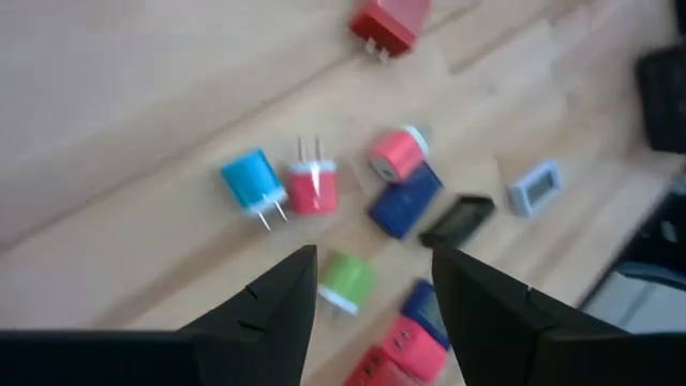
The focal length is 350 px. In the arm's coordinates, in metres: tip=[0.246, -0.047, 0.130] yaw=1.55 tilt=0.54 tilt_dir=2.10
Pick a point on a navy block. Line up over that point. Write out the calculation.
Navy block: at (406, 201)
Spot straight below the gripper: (265, 210)
Offset right in the image: about 0.104 m
Offset up in the image: about 0.004 m
Image right, in the arm's axes = (cos(yaw), sin(yaw)) = (cos(1.55), sin(1.55)) = (0.021, 1.000)
Image up, in the arm's axes = (-sin(yaw), cos(yaw)) = (-1.000, 0.021)
Move = offset right * image right + offset up * image up = 0.104 * (0.021, 1.000) + 0.004 * (-1.000, 0.021) = (-0.002, 0.104) m
Goal = tip + move = (0.246, -0.047) + (-0.002, 0.104) = (0.244, 0.057) m
Distance to move = sqrt((-0.002)^2 + 0.104^2) = 0.104 m
Already lined up (within 0.02 m)? 0.104 >= 0.02, so no
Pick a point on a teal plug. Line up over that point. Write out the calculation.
Teal plug: at (252, 181)
Spot straight below the gripper: (265, 210)
Offset right in the image: about -0.015 m
Offset up in the image: about 0.021 m
Image right, in the arm's axes = (cos(yaw), sin(yaw)) = (cos(1.55), sin(1.55)) = (0.021, 1.000)
Image up, in the arm's axes = (-sin(yaw), cos(yaw)) = (-1.000, 0.021)
Move = offset right * image right + offset up * image up = -0.015 * (0.021, 1.000) + 0.021 * (-1.000, 0.021) = (-0.021, -0.015) m
Goal = tip + move = (0.246, -0.047) + (-0.021, -0.015) = (0.225, -0.062) m
Distance to move = sqrt((-0.021)^2 + (-0.015)^2) = 0.026 m
Already lined up (within 0.02 m)? 0.026 >= 0.02, so no
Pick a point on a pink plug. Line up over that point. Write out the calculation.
Pink plug: at (397, 152)
Spot straight below the gripper: (265, 210)
Offset right in the image: about 0.089 m
Offset up in the image: about 0.040 m
Image right, in the arm's axes = (cos(yaw), sin(yaw)) = (cos(1.55), sin(1.55)) = (0.021, 1.000)
Image up, in the arm's axes = (-sin(yaw), cos(yaw)) = (-1.000, 0.021)
Move = offset right * image right + offset up * image up = 0.089 * (0.021, 1.000) + 0.040 * (-1.000, 0.021) = (-0.038, 0.090) m
Goal = tip + move = (0.246, -0.047) + (-0.038, 0.090) = (0.208, 0.043) m
Distance to move = sqrt((-0.038)^2 + 0.090^2) = 0.098 m
Already lined up (within 0.02 m)? 0.098 >= 0.02, so no
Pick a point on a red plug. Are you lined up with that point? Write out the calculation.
Red plug: at (313, 187)
Spot straight below the gripper: (265, 210)
Offset right in the image: about 0.024 m
Offset up in the image: about 0.016 m
Image right, in the arm's axes = (cos(yaw), sin(yaw)) = (cos(1.55), sin(1.55)) = (0.021, 1.000)
Image up, in the arm's axes = (-sin(yaw), cos(yaw)) = (-1.000, 0.021)
Move = offset right * image right + offset up * image up = 0.024 * (0.021, 1.000) + 0.016 * (-1.000, 0.021) = (-0.015, 0.024) m
Goal = tip + move = (0.246, -0.047) + (-0.015, 0.024) = (0.231, -0.023) m
Distance to move = sqrt((-0.015)^2 + 0.024^2) = 0.028 m
Lined up (within 0.02 m)? 0.028 >= 0.02, so no
